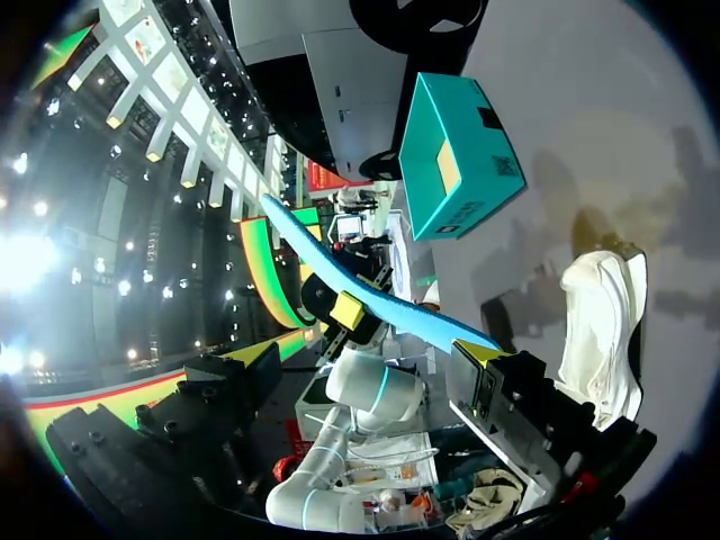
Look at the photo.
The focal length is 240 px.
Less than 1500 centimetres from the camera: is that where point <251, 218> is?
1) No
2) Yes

2)

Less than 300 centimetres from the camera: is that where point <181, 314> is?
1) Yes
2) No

2)

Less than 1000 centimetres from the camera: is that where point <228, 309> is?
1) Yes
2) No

1)

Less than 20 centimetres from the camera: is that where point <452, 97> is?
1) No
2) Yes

1)

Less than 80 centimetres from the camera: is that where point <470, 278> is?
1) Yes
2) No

1)

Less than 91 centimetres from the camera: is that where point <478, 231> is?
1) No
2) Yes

2)

